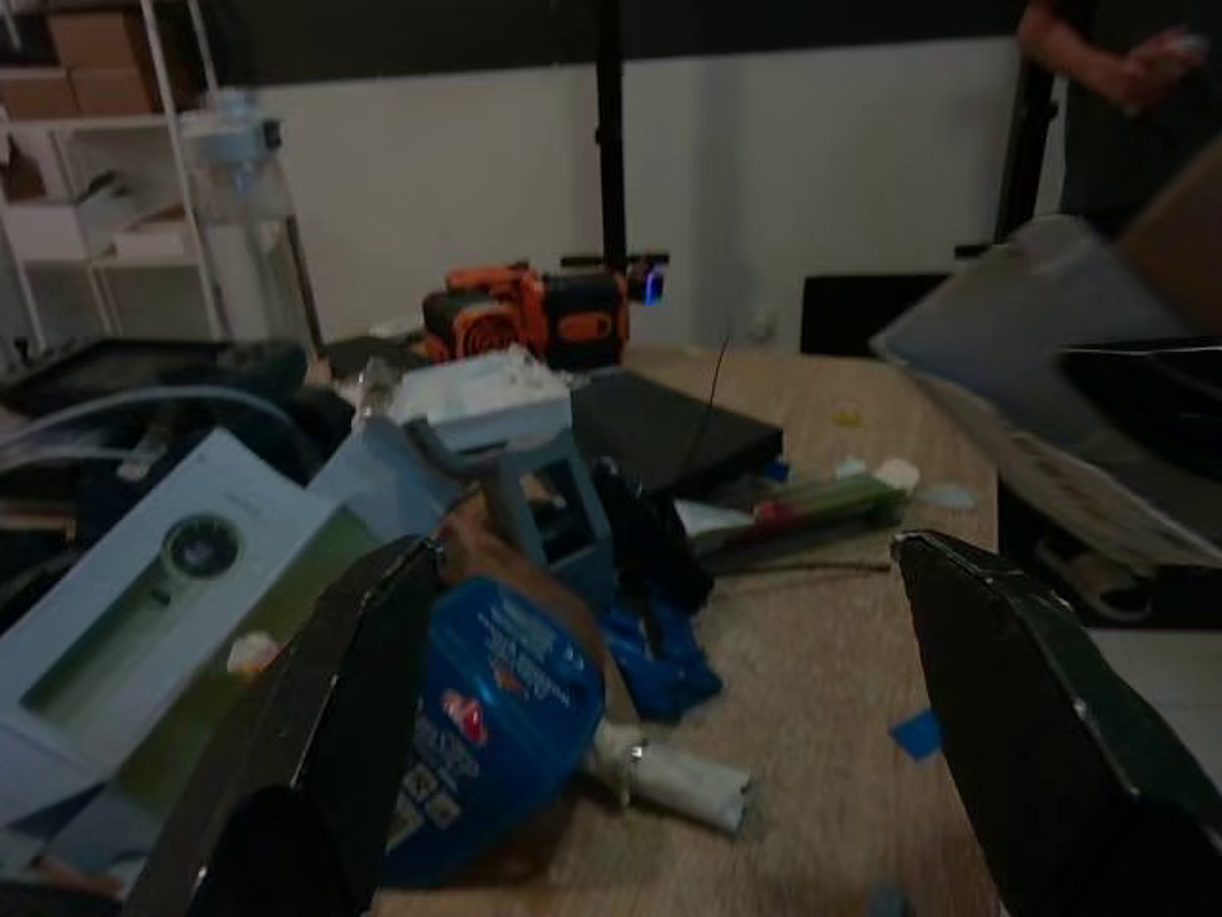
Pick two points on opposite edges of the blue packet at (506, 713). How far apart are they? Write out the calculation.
Physical size ≈ 9.0 cm
Endpoints: (480, 851), (529, 598)
Size in the image = √((529 - 480)² + (851 - 598)²) = 258 px
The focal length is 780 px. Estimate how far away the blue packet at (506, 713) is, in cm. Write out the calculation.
Depth = focal length × physical size / size in the image = 780 × 9.0 / 258 = 27.2 cm
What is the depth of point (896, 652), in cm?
37.4
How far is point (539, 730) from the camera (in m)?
0.268
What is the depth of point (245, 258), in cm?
66.7
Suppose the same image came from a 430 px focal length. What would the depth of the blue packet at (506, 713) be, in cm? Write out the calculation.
Depth = focal length × physical size / size in the image = 430 × 9.0 / 258 = 15.0 cm
